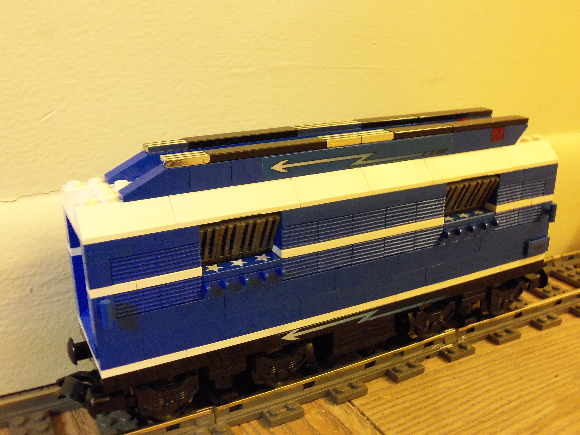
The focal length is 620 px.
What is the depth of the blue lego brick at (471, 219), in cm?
28.3
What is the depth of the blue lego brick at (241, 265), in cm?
23.3
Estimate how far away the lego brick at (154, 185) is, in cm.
21.5
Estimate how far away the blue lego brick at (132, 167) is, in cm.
23.6
